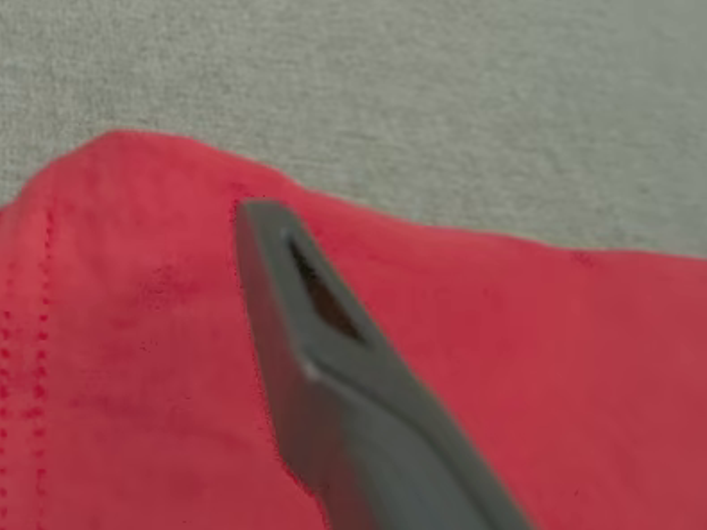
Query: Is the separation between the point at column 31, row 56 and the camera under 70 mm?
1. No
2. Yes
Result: 1
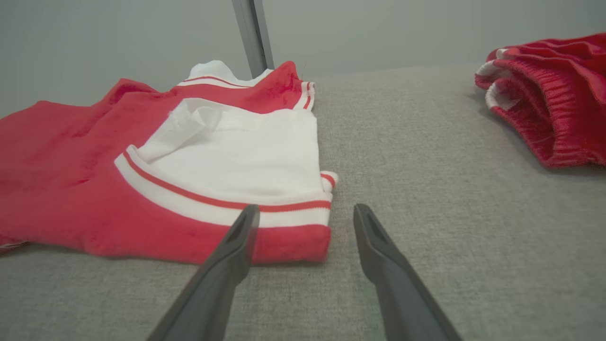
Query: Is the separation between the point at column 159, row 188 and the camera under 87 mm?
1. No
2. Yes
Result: 1
